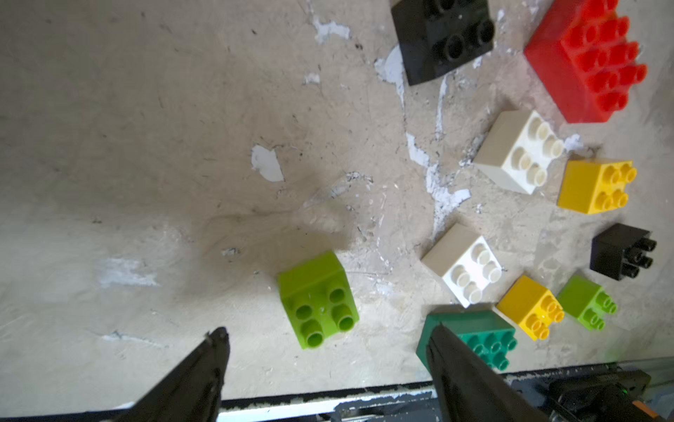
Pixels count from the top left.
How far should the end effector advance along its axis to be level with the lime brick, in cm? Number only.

1.7

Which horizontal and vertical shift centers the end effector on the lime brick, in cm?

left by 0.8, up by 0.4

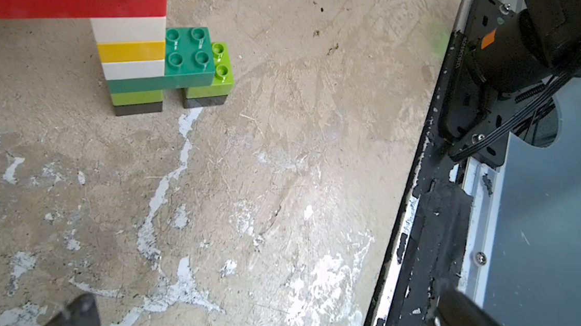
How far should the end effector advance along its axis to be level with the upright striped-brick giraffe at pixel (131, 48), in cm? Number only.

10.5

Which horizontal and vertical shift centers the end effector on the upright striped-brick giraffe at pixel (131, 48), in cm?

left by 7.0, up by 3.9

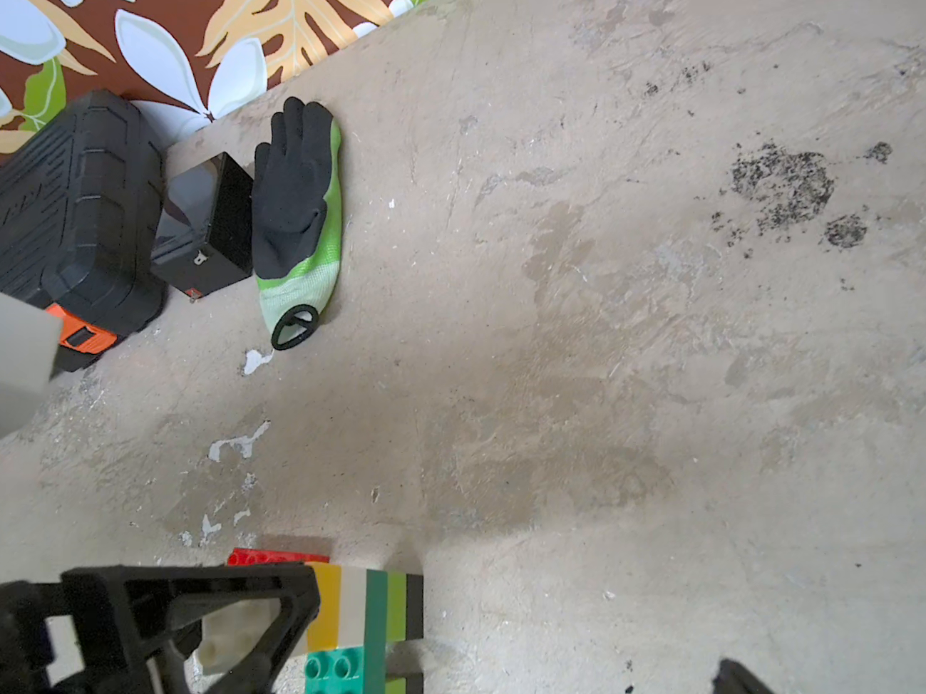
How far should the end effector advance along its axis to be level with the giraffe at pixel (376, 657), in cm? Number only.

9.3

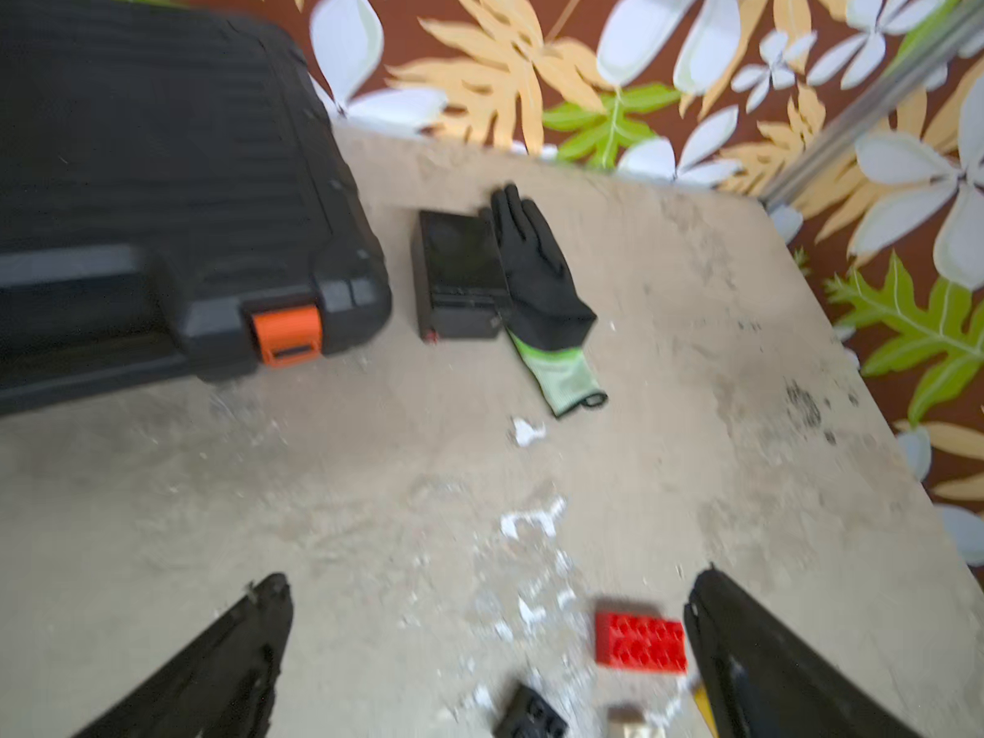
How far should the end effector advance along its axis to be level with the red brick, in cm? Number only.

11.6

